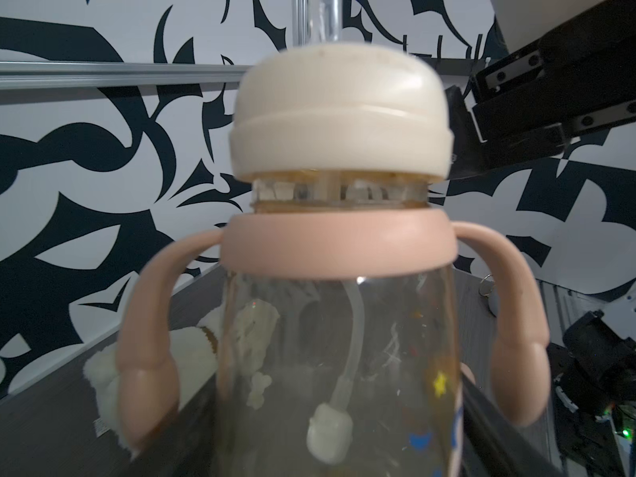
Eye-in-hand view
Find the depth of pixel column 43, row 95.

39.3 centimeters.

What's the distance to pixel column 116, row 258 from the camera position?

52.9 centimeters.

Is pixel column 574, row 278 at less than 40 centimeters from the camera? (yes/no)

No.

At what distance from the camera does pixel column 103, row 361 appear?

34.3 centimeters.

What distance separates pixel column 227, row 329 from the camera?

7.2 centimeters.

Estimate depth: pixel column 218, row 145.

64.2 centimeters.

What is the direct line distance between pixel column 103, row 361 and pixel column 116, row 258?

24.5 centimeters.

